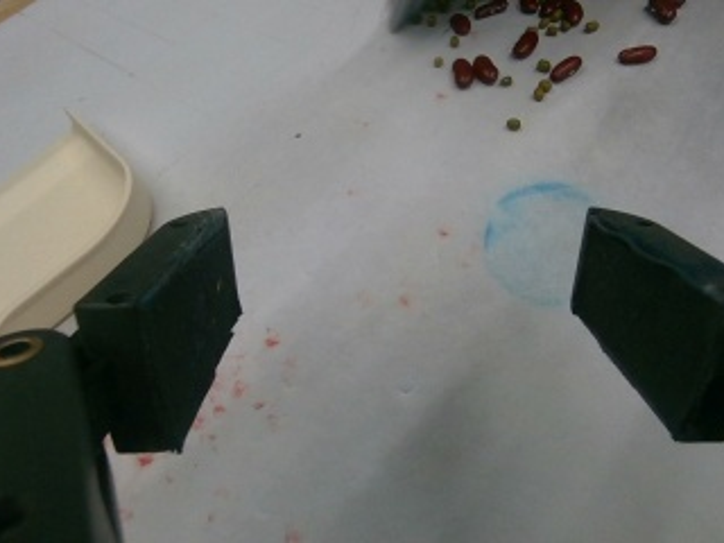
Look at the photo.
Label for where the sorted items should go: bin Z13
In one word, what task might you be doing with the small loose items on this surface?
Sorting
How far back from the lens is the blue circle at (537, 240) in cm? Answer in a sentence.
Its depth is about 16.1 cm.
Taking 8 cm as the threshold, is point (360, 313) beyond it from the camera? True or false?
True
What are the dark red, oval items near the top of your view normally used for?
Cooking and eating
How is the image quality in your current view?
The image is a little soft and grainy, with fairly dim, muted lighting.
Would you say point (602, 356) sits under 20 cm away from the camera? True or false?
True
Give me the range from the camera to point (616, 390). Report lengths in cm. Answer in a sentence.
It's about 13.1 cm away.
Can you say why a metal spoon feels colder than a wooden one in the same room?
Metal conducts heat away from the hand faster than wood does.
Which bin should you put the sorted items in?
Bin Z13
